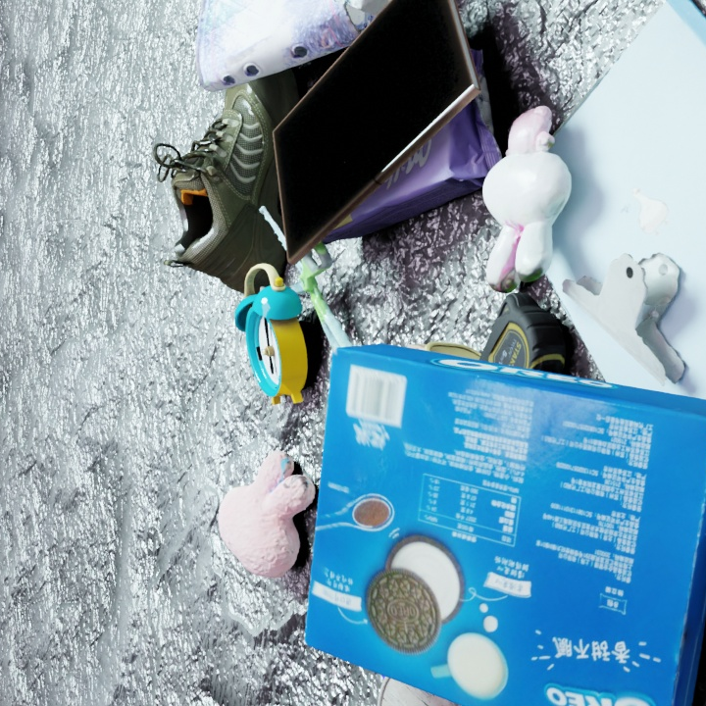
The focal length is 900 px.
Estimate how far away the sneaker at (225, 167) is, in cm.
85.1
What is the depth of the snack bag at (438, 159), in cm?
70.2
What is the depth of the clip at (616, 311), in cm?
53.3
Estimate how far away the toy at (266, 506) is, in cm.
81.4
